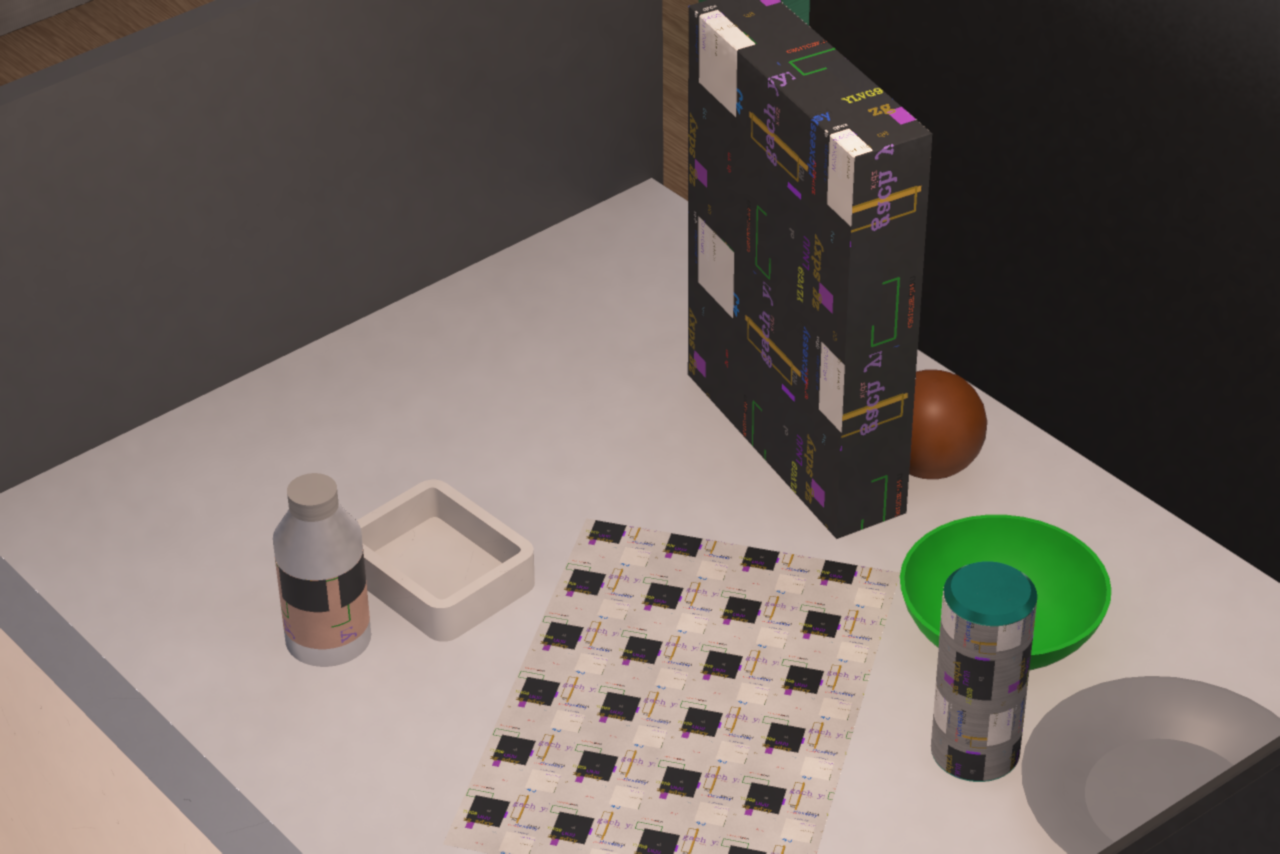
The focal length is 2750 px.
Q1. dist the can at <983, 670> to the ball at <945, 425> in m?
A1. 0.3 m.

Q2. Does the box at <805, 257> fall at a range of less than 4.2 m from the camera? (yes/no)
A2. Yes.

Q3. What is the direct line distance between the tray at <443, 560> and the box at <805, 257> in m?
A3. 0.3 m.

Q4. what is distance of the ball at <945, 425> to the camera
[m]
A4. 1.8 m.

